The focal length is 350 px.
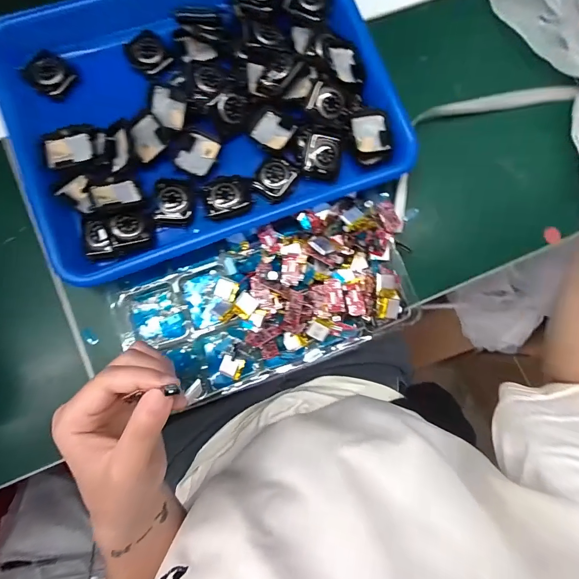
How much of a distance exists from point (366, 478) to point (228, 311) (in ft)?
0.56

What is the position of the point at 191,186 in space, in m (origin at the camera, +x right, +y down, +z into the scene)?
(-0.088, -0.092, 0.314)

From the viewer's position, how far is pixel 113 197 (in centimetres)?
30.3

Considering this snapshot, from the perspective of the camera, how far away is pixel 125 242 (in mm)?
300

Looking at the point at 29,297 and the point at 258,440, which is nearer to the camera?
the point at 258,440

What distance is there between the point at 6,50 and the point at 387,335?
20.89 inches

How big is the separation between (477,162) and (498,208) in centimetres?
6.9

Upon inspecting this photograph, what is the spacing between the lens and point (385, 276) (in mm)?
318

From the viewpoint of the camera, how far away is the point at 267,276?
0.30 metres

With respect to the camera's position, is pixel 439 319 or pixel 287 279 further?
pixel 439 319

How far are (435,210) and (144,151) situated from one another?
39.1cm

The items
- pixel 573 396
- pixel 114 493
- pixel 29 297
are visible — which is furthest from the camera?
pixel 29 297

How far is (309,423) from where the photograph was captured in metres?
0.33

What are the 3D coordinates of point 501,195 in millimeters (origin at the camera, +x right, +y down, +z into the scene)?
(280, -124, 463)

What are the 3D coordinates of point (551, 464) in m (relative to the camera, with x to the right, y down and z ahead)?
(0.144, 0.096, 0.193)

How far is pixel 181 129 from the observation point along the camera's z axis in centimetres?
31.1

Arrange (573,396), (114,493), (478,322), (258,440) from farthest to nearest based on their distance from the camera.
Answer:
(478,322) > (258,440) > (573,396) > (114,493)

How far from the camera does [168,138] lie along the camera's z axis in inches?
12.16

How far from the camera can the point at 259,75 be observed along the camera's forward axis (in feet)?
1.06

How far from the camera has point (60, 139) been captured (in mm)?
304

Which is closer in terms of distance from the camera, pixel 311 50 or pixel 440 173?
pixel 311 50

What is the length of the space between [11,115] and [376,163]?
12.50 inches

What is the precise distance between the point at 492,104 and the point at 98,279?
405 mm
